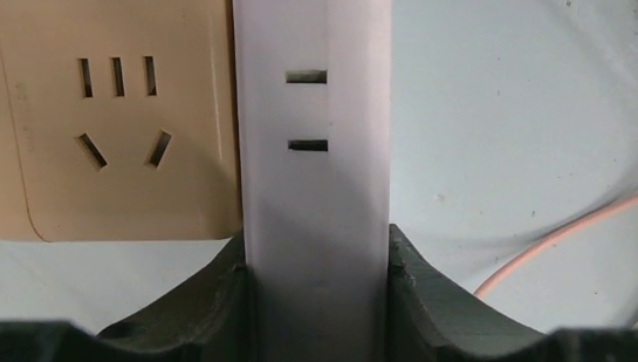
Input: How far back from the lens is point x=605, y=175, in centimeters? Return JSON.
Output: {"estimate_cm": 16.3}
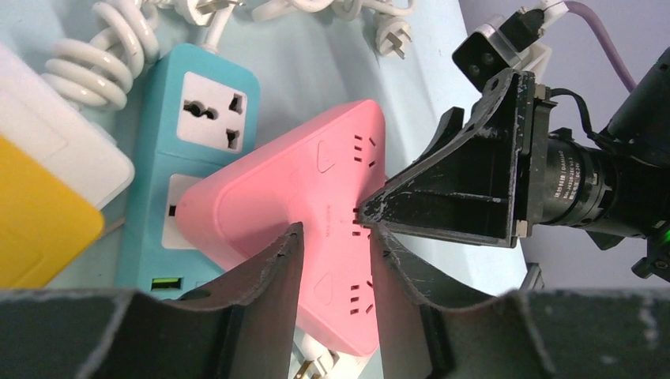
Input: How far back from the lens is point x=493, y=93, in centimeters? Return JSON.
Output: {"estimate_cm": 19.8}
